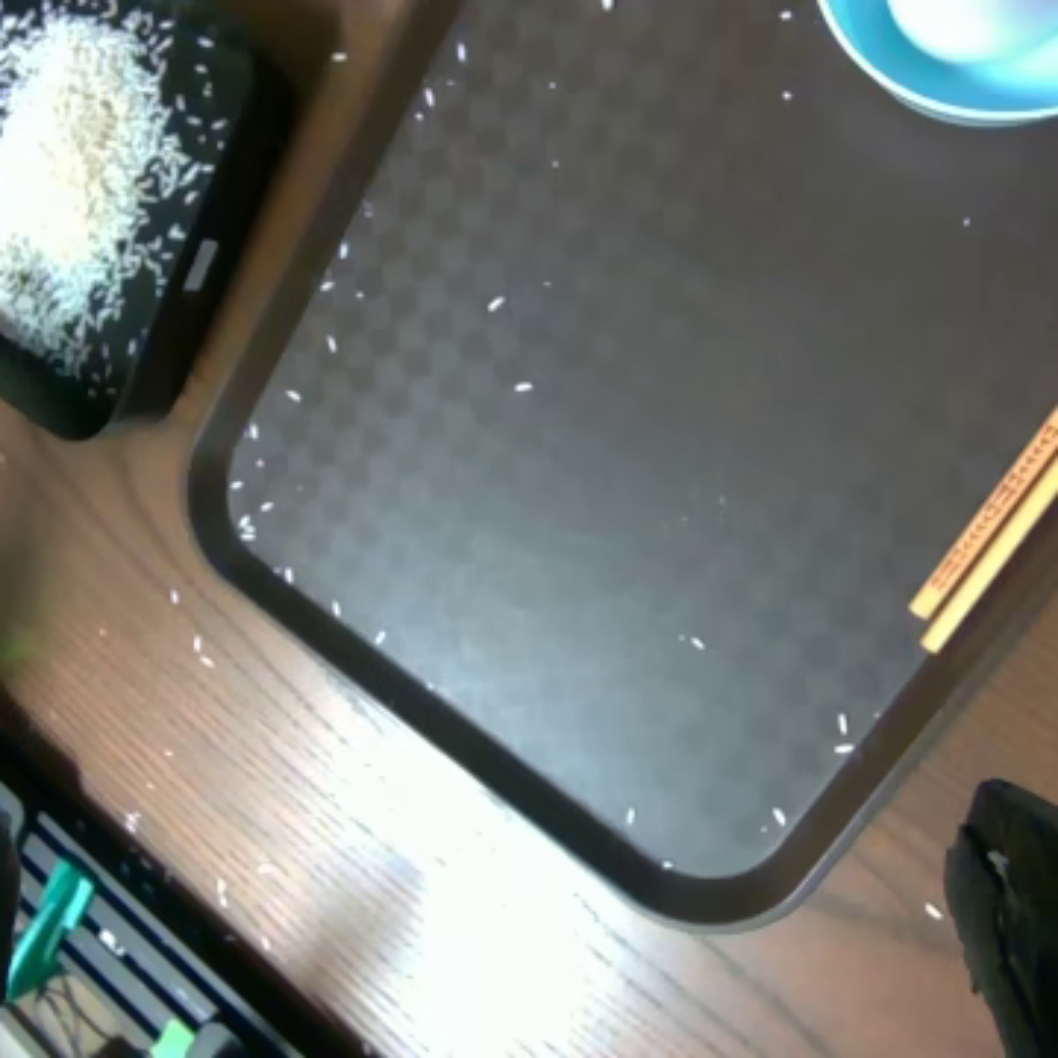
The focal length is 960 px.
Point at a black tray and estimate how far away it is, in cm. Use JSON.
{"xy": [800, 283], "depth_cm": 32.8}
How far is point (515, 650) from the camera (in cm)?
37.6
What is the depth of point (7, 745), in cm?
48.0
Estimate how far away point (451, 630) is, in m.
0.386
